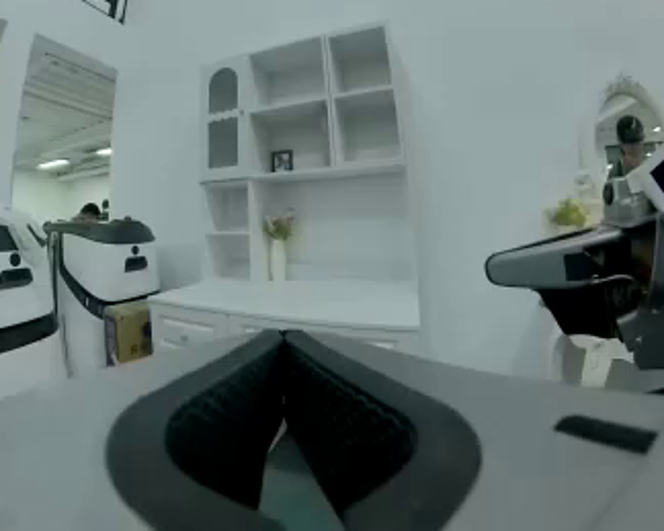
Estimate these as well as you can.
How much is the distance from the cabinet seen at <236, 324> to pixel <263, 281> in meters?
roughly 0.47 meters

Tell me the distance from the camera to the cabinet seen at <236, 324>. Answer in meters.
roughly 1.04 meters

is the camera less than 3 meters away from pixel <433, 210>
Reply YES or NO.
YES

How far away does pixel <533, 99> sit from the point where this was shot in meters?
roughly 1.21 meters

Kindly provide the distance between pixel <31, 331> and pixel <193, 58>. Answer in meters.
roughly 1.85 meters

